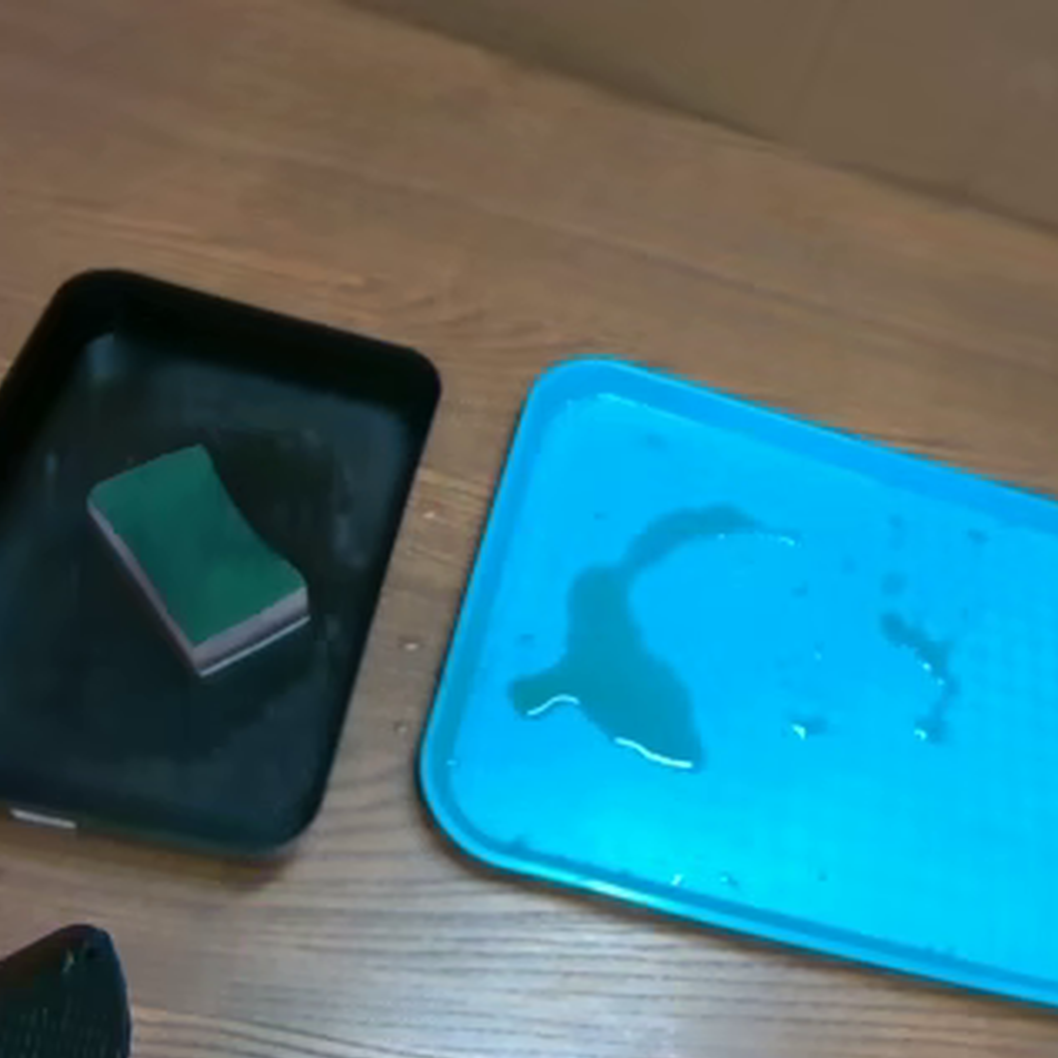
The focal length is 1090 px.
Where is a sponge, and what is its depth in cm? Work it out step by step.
Pixel: (221, 585)
Opposite edges: (140, 464), (261, 644)
Size in the image = √((261 - 140)² + (644 - 464)²) = 217 px
Real size ≈ 10.1 cm
Depth = focal length × real size / size in the image = 1090 × 10.1 / 217 = 50.7 cm
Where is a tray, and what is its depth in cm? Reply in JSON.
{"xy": [15, 699], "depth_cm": 44.8}
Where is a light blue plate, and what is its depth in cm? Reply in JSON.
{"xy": [822, 719], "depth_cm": 55.2}
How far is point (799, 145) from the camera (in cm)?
80.4
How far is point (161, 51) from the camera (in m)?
0.673
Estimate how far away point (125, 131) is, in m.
0.630
